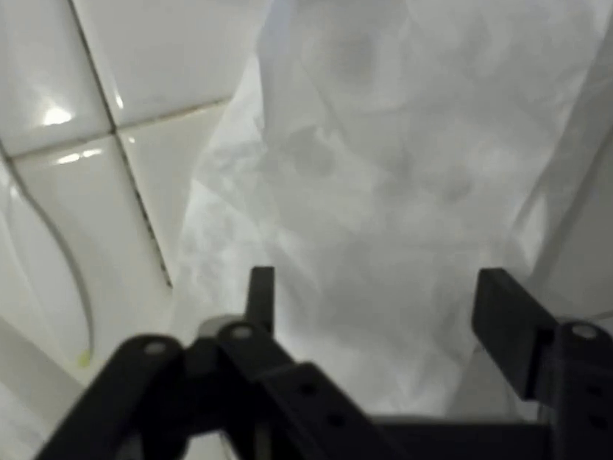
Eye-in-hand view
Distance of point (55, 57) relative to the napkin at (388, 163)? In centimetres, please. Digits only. 10.8
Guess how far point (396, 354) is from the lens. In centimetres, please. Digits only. 17.5
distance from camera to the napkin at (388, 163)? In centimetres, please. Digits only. 17.3
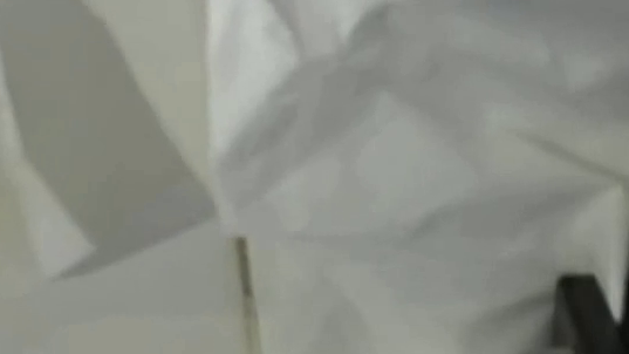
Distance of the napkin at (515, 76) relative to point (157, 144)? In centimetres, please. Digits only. 7.1
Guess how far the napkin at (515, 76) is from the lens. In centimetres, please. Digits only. 15.2
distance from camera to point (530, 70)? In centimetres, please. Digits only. 15.1
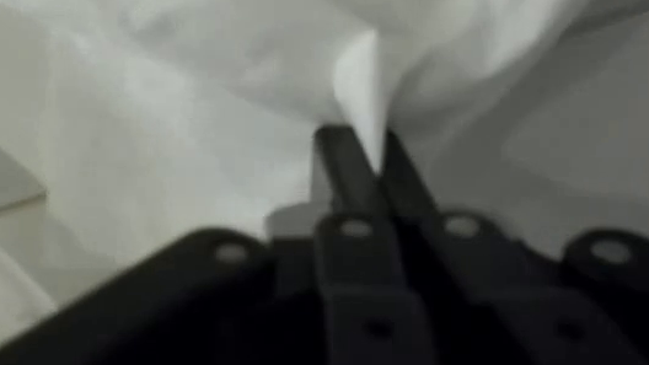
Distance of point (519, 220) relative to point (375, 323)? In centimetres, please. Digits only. 11.3
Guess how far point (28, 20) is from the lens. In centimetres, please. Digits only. 17.1
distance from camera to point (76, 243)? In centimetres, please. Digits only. 19.6
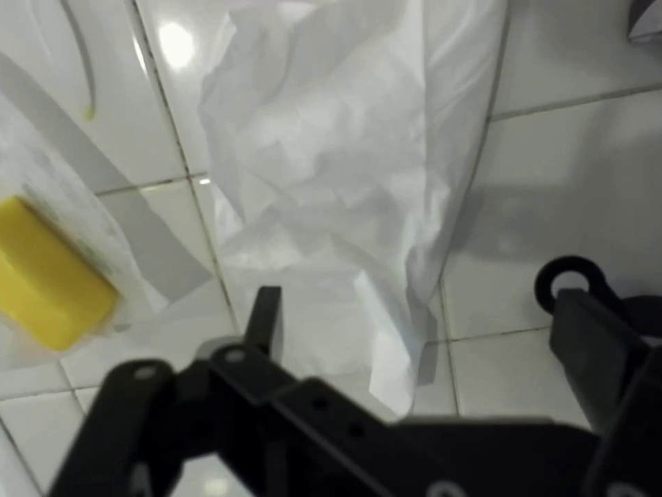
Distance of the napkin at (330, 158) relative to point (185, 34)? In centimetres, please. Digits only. 8.2
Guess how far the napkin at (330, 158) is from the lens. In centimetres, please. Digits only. 22.6
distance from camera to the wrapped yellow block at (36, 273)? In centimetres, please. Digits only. 23.9
